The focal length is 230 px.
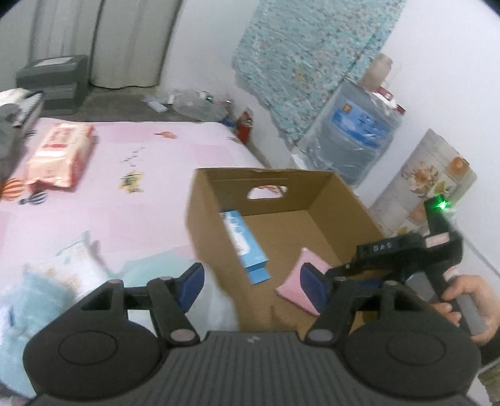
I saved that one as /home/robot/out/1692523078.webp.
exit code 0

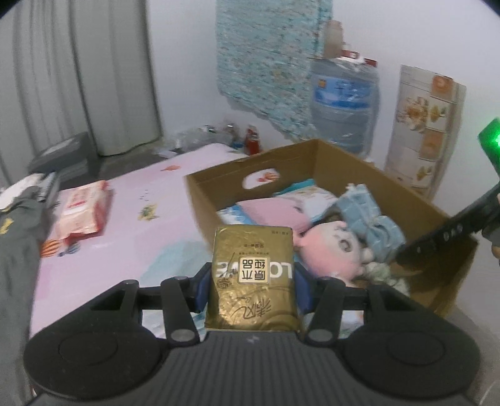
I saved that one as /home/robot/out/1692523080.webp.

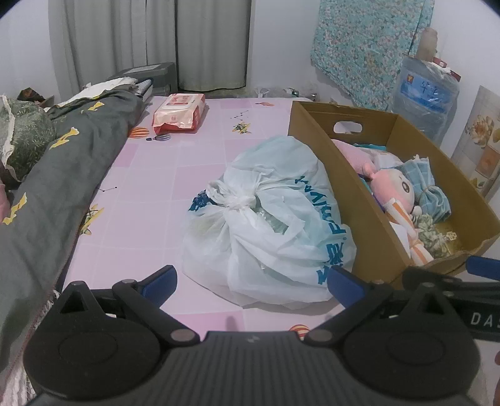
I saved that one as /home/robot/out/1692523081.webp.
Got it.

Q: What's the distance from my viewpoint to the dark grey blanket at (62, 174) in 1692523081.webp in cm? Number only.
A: 30.6
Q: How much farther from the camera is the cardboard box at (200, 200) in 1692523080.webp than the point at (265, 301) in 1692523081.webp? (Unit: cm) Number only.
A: 9.1
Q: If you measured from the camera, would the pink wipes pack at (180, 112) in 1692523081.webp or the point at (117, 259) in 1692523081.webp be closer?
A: point at (117, 259) in 1692523081.webp
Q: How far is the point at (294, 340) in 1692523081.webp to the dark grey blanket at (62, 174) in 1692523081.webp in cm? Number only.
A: 44.1
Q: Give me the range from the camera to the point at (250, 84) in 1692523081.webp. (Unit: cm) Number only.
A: 208.4
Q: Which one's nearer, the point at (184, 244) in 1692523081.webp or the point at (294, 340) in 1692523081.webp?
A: point at (294, 340) in 1692523081.webp
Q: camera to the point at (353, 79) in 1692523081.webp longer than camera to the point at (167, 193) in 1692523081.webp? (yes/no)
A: yes
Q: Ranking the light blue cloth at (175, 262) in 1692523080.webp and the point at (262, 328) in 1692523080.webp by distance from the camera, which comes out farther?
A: light blue cloth at (175, 262) in 1692523080.webp
